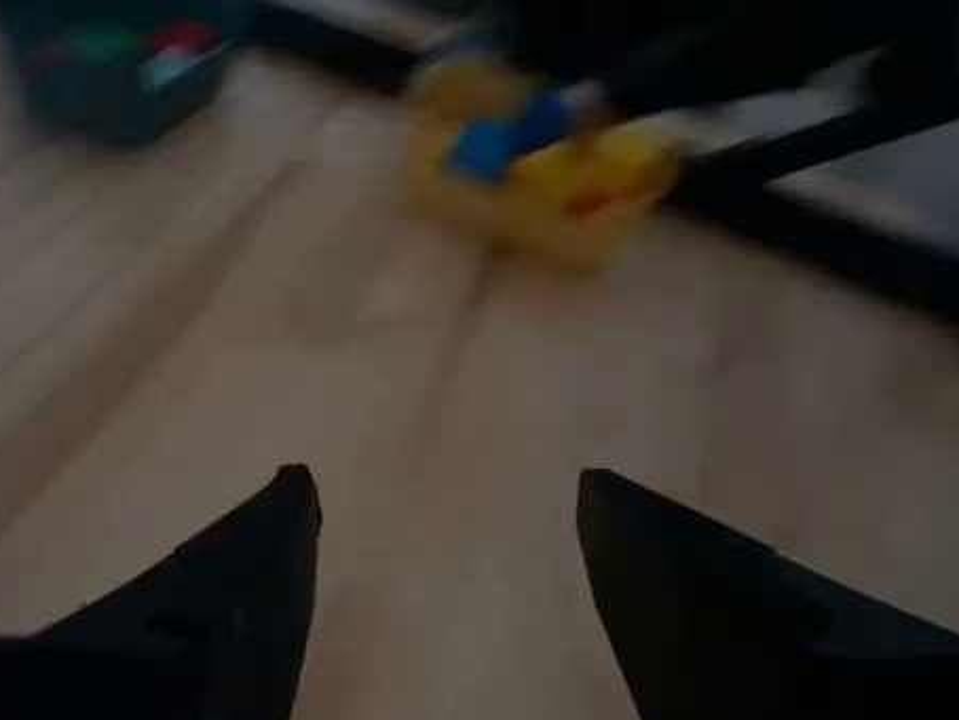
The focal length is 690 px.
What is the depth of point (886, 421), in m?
0.391
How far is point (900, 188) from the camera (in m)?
0.565
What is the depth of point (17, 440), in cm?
25.7
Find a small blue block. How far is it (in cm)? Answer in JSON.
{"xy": [482, 155], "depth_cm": 38.8}
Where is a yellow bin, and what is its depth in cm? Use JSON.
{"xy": [467, 87], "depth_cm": 43.2}
